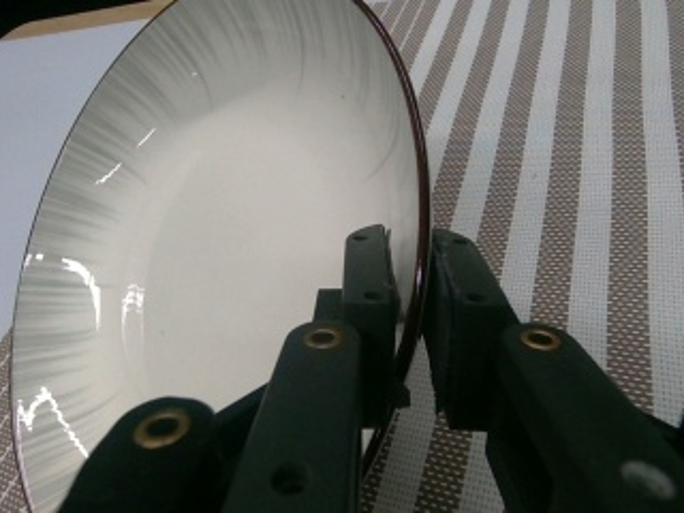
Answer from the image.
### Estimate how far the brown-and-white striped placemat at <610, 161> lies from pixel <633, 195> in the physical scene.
19 mm.

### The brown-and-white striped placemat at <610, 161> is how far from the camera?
173 mm.

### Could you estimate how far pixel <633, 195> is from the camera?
161 mm.

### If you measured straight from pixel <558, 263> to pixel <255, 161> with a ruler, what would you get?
110 mm.

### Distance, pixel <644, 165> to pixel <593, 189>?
22 mm.

